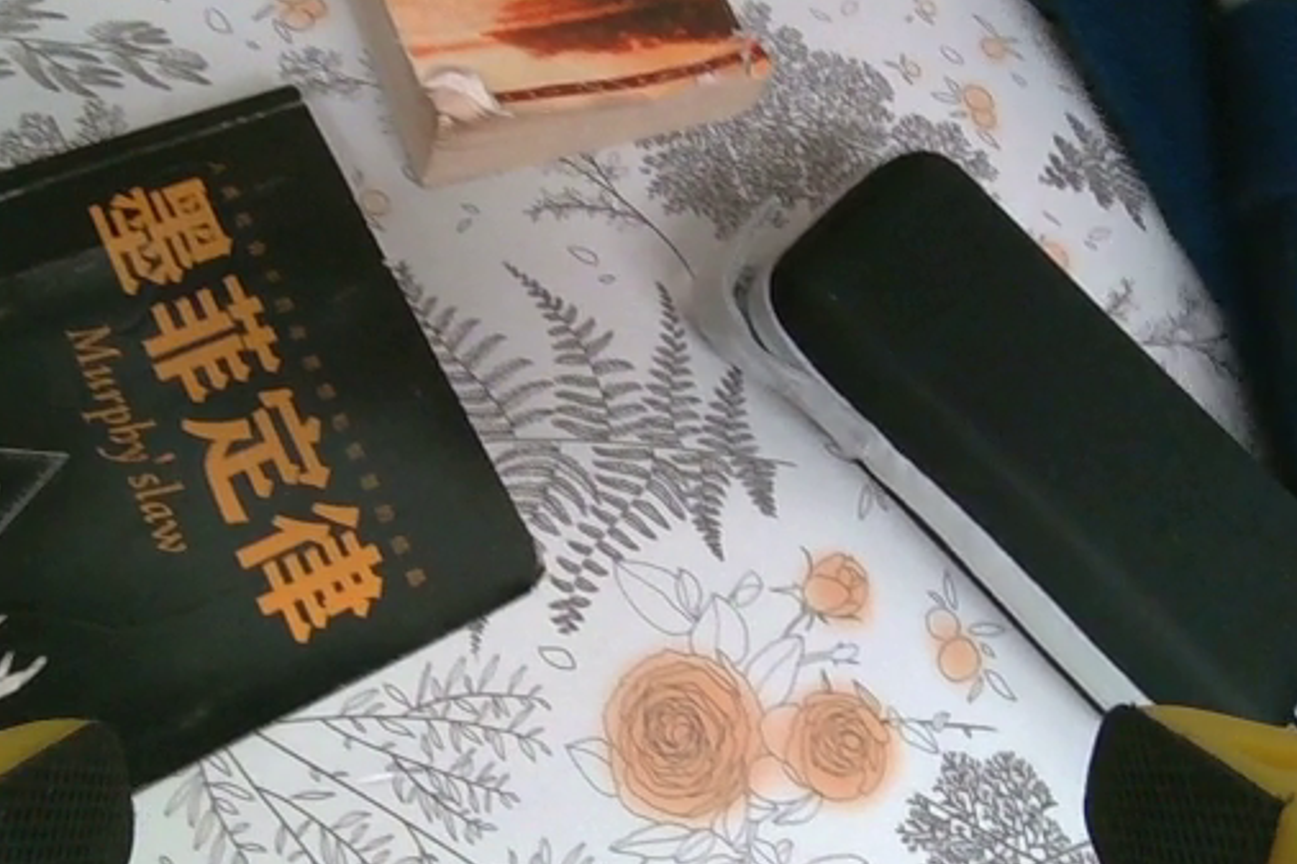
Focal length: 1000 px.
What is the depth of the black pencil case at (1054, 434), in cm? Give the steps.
Real span ~ 7.1 cm
Edge pixels: (947, 547), (1138, 346)
Span in pixels = sqrt((1138 - 947)**2 + (547 - 346)**2) = 277 px
Distance from the camera = focal length * real span / span in pixels = 1000 * 7.1 / 277 = 25.6 cm
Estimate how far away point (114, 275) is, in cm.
23.4
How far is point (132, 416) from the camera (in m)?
0.23
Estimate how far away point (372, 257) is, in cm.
25.0
